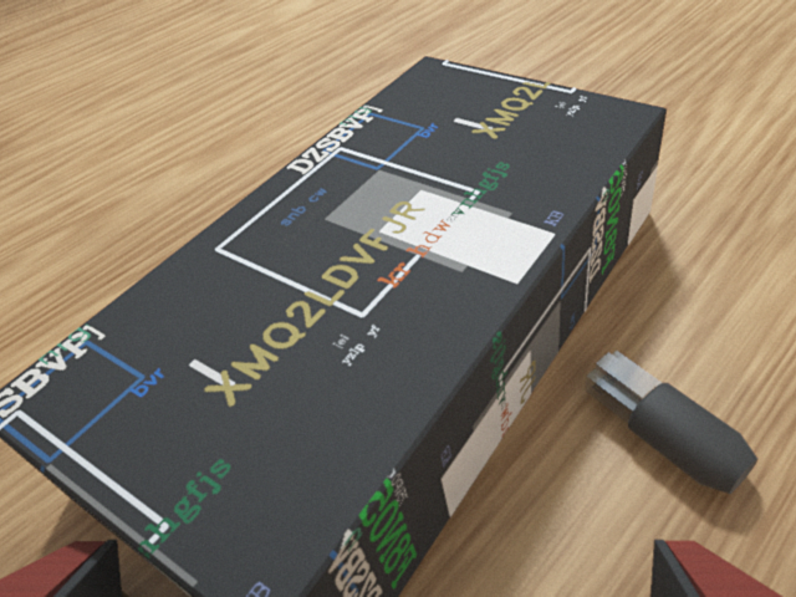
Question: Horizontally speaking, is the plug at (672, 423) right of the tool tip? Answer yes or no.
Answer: Yes.

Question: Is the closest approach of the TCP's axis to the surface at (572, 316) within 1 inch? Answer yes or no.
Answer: No.

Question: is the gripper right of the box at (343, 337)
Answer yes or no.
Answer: Yes.

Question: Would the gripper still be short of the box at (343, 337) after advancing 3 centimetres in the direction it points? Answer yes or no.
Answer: No.

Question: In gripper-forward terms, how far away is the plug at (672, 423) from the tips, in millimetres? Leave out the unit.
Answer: 25

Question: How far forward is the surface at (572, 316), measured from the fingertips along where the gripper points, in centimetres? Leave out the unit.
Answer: 6.0

